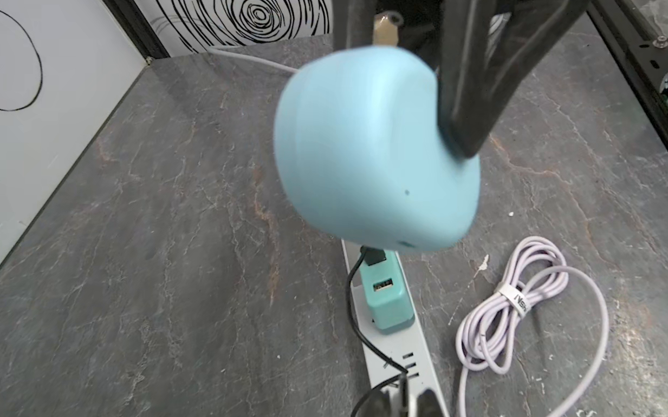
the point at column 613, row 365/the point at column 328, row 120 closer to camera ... the point at column 328, row 120
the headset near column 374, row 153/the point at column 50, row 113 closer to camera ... the headset near column 374, row 153
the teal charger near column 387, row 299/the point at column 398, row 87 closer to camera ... the point at column 398, row 87
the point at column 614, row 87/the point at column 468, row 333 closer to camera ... the point at column 468, row 333
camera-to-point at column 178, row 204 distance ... 45 centimeters
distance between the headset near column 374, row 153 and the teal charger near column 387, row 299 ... 18 centimeters
